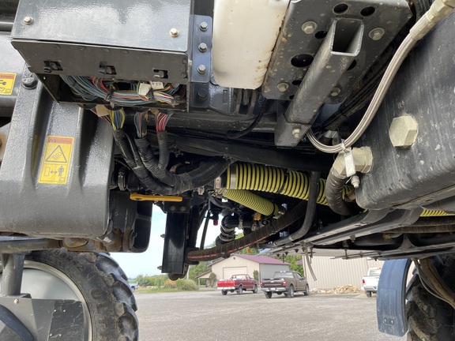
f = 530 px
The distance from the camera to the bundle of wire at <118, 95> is 1.54 metres.
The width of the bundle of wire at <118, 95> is 0.07 metres.
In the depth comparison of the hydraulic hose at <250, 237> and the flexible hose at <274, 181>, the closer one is the flexible hose.
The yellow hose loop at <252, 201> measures 0.07 metres across.
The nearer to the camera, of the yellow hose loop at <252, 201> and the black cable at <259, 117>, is the black cable.
